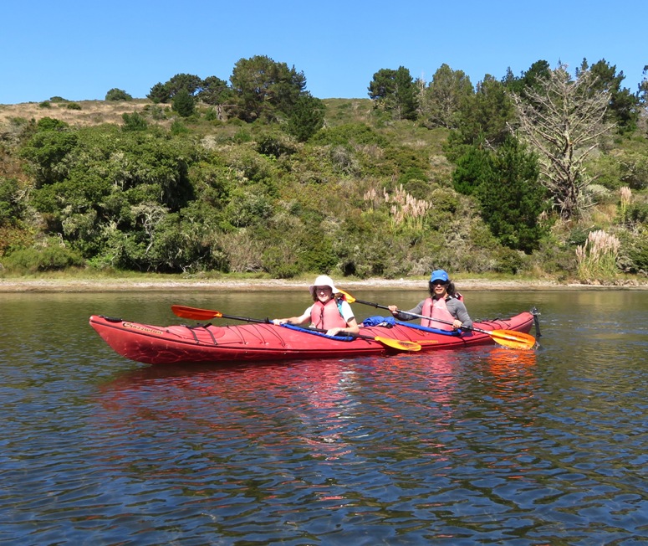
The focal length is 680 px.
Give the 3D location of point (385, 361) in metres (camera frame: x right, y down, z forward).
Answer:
(1.14, 1.62, 12.47)

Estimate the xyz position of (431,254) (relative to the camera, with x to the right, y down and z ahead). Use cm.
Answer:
(531, -89, 3344)

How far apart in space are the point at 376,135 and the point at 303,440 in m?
47.1

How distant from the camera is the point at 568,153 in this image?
38.8 m

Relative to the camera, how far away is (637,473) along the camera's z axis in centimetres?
621

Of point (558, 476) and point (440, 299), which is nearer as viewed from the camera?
point (558, 476)

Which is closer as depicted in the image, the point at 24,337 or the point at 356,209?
the point at 24,337

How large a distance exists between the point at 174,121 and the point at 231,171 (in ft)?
70.5

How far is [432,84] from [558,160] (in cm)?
3697

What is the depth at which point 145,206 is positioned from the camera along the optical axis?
3062 cm

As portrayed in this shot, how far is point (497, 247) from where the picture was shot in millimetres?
34531

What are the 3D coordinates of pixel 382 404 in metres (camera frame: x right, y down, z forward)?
(0.77, 1.73, 8.91)

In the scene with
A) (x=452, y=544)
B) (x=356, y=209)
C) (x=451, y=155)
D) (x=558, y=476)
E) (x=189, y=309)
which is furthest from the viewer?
(x=451, y=155)

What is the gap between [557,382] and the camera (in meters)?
10.6

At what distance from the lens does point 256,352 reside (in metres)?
11.7

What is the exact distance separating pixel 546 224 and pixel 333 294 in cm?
2639

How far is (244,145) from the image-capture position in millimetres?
45062

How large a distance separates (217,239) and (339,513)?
90.2ft

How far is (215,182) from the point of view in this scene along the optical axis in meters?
37.8

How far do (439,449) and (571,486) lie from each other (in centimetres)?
142

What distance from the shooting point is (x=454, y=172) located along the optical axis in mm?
41344

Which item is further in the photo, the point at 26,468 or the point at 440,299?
the point at 440,299

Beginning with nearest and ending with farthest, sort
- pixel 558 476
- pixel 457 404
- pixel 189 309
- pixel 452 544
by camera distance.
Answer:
pixel 452 544
pixel 558 476
pixel 457 404
pixel 189 309
